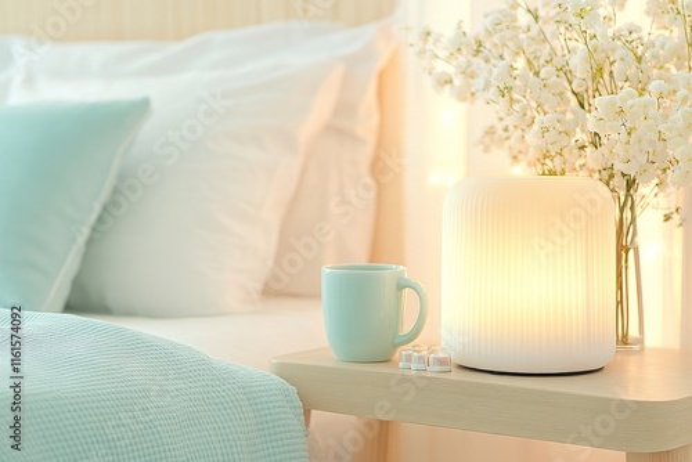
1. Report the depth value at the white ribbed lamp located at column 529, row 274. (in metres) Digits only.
1.854
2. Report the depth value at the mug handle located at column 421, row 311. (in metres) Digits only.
1.934
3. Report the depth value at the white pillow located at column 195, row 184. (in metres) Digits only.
2.396
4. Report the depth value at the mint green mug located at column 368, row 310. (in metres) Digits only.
1.908
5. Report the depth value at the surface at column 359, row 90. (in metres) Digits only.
2.552
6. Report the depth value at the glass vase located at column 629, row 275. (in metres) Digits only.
2.203
